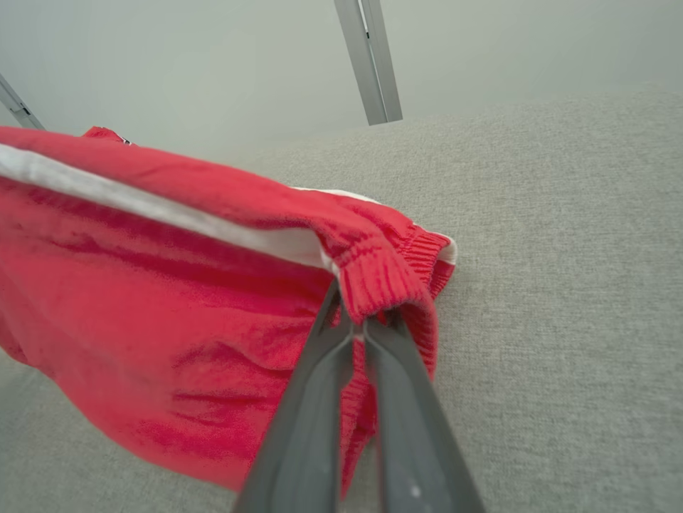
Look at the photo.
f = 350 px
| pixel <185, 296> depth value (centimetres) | 15 |
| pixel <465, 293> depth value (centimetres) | 18 |
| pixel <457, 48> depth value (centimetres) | 57 |
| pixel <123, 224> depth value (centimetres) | 15 |
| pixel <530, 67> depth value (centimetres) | 56 |
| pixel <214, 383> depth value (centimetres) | 14 |
